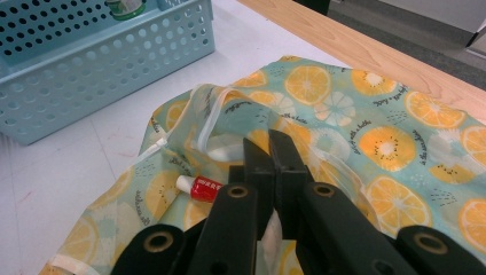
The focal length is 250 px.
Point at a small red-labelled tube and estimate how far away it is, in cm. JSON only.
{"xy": [201, 187], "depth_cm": 21.0}
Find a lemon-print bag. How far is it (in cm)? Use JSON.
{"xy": [393, 146], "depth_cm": 23.4}
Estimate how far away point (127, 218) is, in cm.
18.6
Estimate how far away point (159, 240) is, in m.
0.06
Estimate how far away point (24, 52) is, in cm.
38.1
